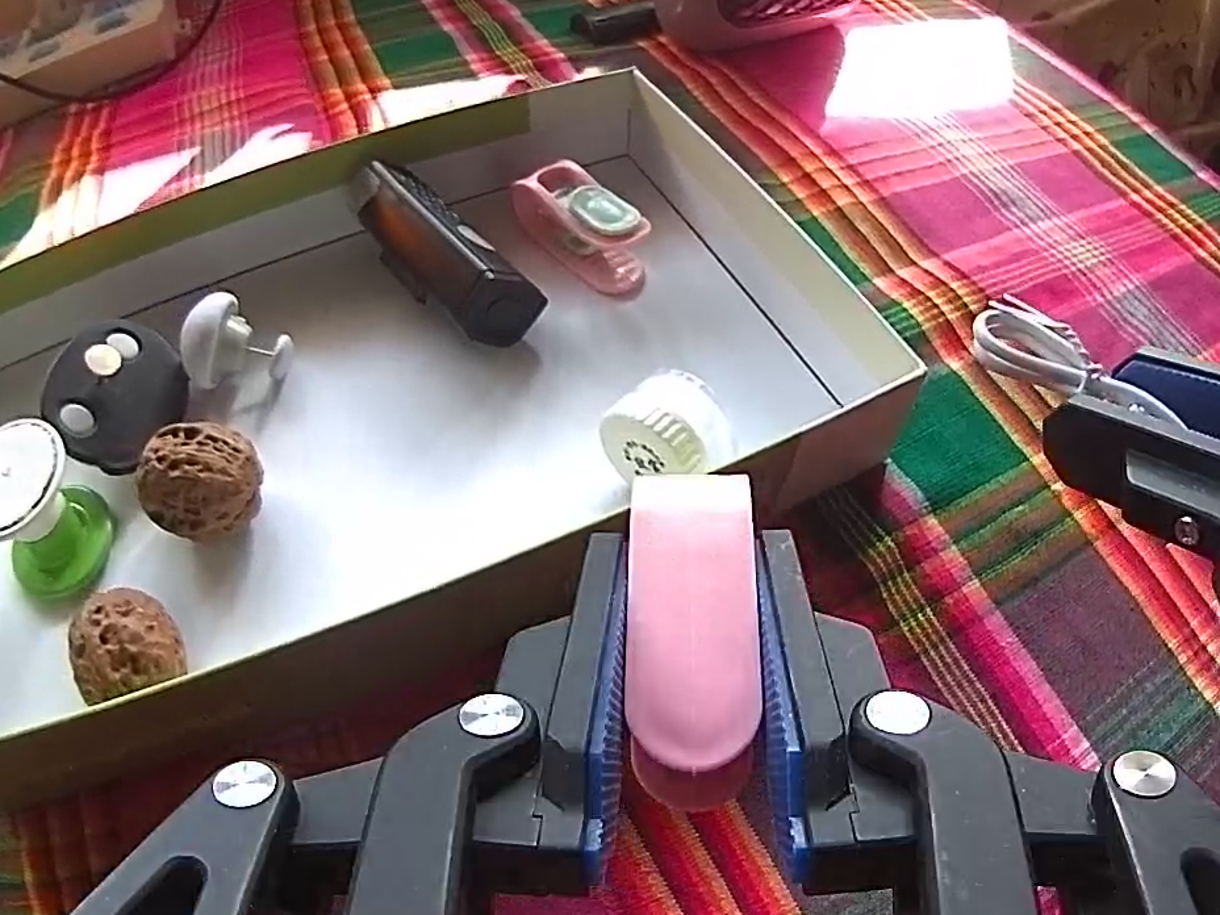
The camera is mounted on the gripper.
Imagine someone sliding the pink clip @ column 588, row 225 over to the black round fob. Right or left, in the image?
left
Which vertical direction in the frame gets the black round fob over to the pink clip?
up
